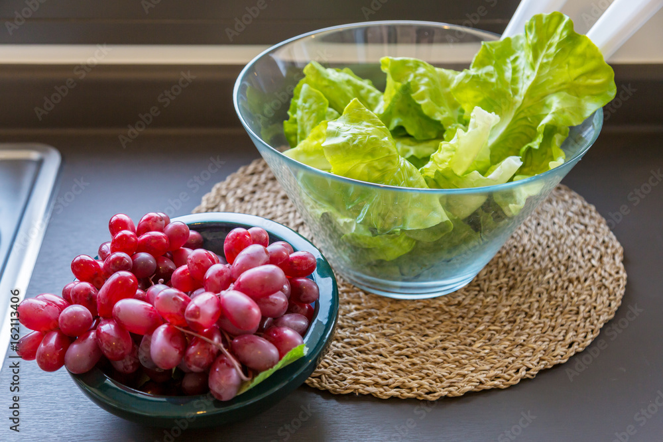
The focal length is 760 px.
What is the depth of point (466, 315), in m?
0.68
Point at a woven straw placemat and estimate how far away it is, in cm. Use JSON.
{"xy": [469, 319], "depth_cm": 67.9}
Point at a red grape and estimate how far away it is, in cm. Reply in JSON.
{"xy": [260, 281], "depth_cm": 51.2}
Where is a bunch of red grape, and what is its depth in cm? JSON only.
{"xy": [176, 308], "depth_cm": 50.2}
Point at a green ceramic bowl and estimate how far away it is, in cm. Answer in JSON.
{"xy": [250, 397], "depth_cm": 51.5}
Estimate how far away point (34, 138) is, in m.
0.91
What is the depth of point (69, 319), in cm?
51.8
